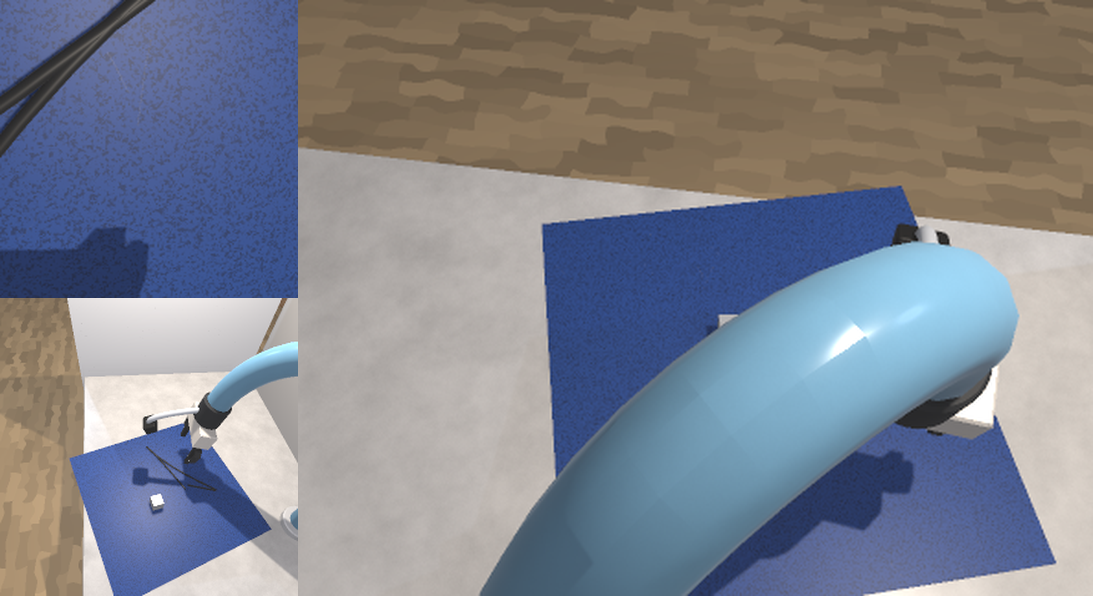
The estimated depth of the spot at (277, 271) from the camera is 21.0 centimeters.
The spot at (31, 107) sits 15.2 centimeters from the camera.
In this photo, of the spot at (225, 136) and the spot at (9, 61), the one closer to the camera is the spot at (9, 61).
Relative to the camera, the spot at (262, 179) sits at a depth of 19.0 centimeters.
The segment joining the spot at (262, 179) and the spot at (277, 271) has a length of 4.9 centimeters.
